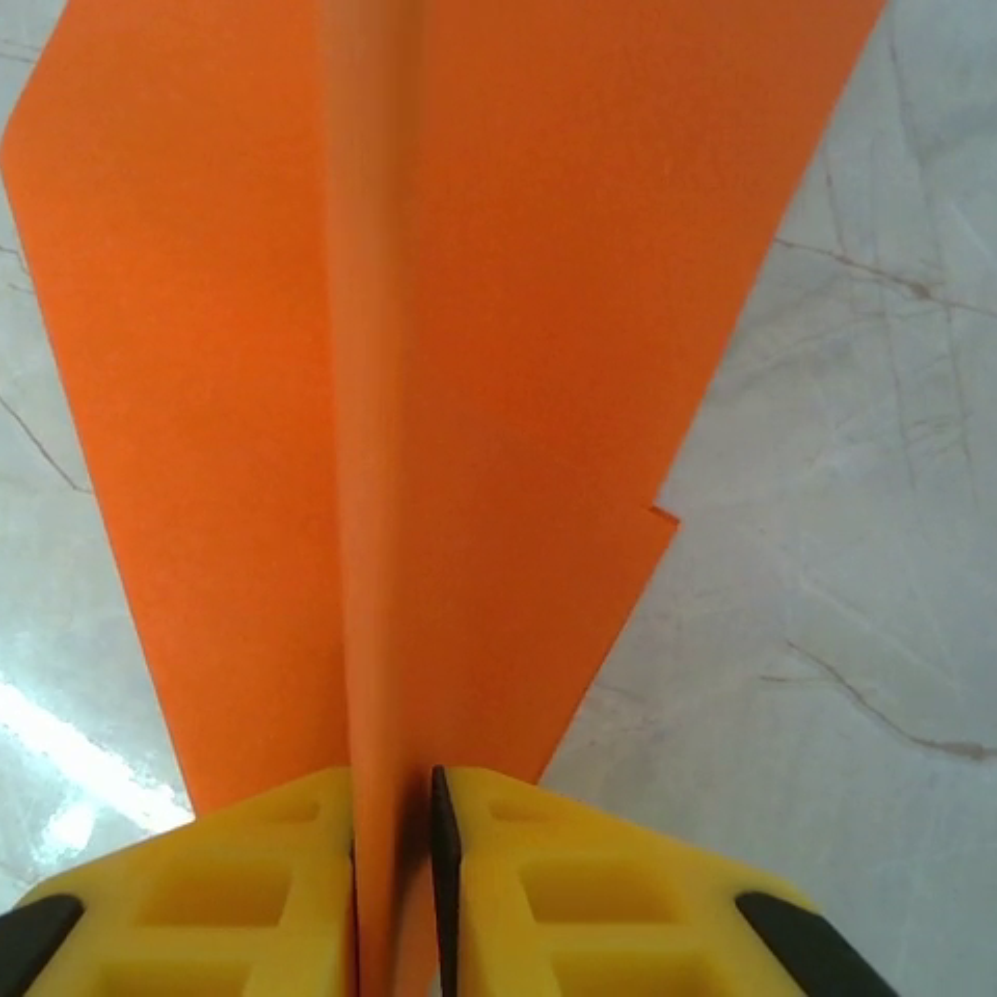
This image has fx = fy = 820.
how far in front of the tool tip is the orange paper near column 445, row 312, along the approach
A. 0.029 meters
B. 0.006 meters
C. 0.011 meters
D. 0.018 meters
A
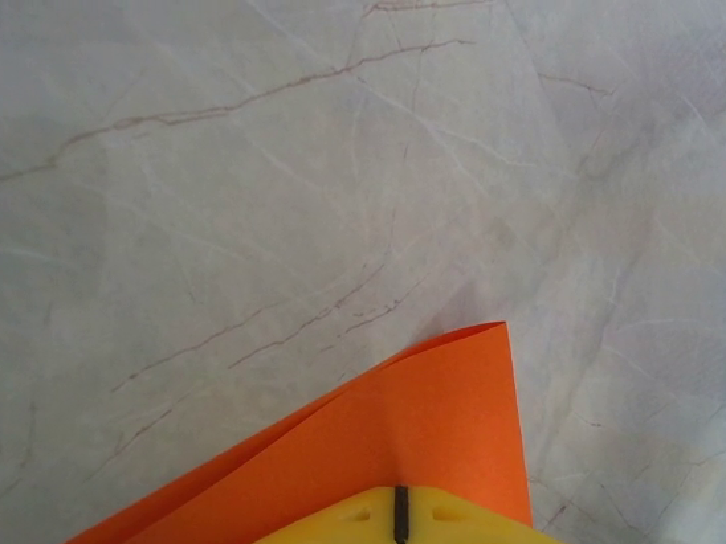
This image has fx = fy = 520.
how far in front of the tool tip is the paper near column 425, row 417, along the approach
0.009 meters
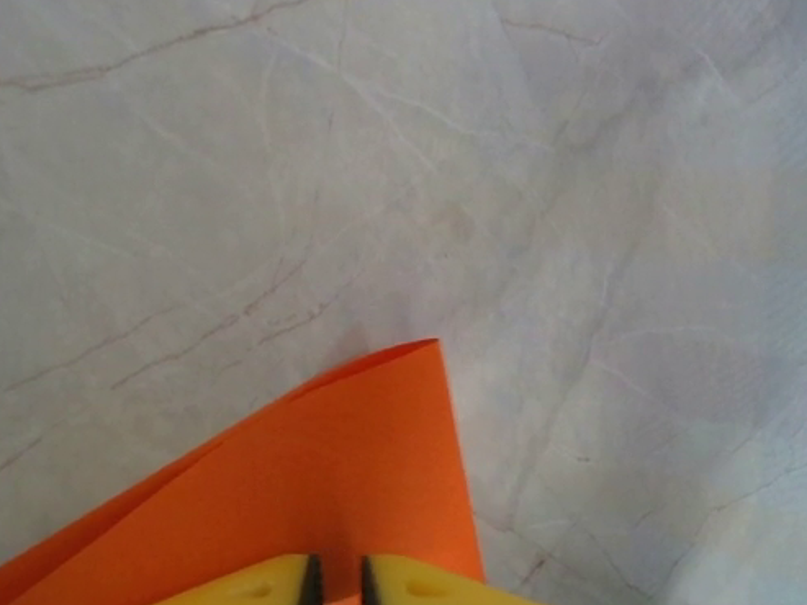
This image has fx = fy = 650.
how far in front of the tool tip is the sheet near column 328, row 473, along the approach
0.005 meters
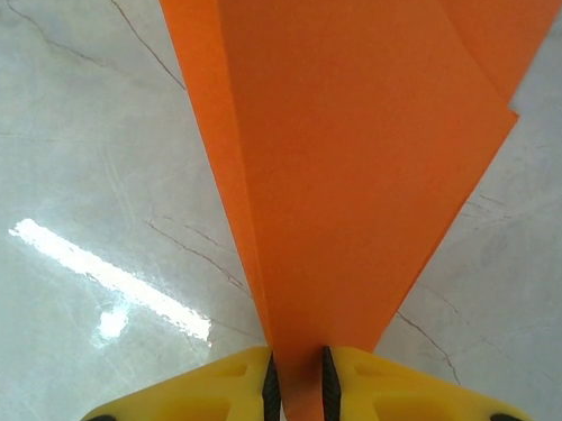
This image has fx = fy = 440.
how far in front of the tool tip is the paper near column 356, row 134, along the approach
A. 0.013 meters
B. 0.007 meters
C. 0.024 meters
C
